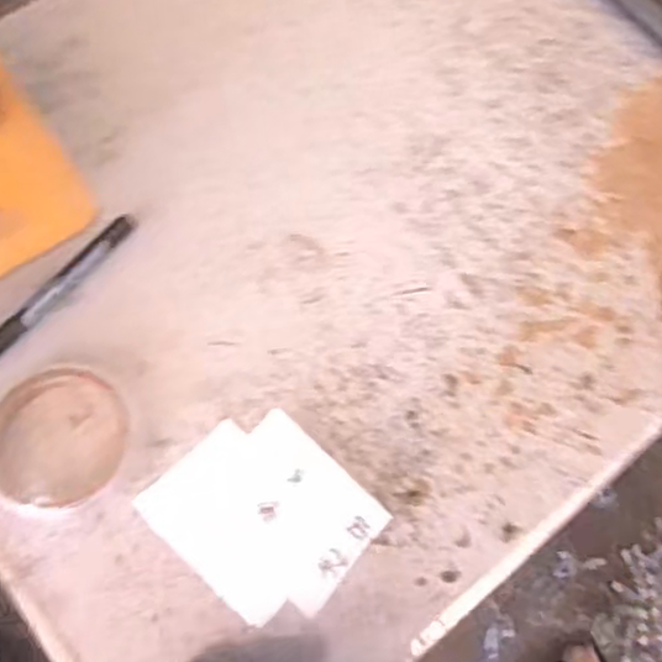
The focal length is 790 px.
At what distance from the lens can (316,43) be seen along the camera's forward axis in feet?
2.131

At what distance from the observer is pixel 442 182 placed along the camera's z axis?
1.939 ft

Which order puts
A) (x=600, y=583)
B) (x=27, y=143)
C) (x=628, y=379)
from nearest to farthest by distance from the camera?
(x=27, y=143), (x=628, y=379), (x=600, y=583)

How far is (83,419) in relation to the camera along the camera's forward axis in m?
0.530

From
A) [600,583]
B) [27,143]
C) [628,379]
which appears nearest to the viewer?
[27,143]

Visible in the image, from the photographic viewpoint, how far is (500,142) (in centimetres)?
60.0

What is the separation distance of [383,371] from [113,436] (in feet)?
0.593

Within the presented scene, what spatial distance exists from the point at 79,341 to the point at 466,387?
262 mm

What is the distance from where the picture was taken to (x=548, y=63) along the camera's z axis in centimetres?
62.3

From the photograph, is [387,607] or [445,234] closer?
[387,607]

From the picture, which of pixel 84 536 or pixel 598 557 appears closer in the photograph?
pixel 84 536

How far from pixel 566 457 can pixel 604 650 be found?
0.850 meters

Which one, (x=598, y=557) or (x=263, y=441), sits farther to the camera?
(x=598, y=557)

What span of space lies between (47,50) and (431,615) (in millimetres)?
501

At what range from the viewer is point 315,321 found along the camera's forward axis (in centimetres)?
55.5

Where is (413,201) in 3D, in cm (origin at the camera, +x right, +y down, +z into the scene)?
(6.2, -9.7, 58.7)

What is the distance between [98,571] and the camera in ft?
1.643

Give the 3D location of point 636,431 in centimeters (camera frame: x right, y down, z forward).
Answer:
(20.5, 6.8, 51.8)

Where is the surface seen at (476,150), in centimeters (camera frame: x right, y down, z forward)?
(11.2, -14.0, 59.9)

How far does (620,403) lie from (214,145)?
0.354 metres

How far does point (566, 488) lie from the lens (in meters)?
0.504

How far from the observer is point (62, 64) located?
2.048 feet

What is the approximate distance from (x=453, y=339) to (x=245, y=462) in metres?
0.163
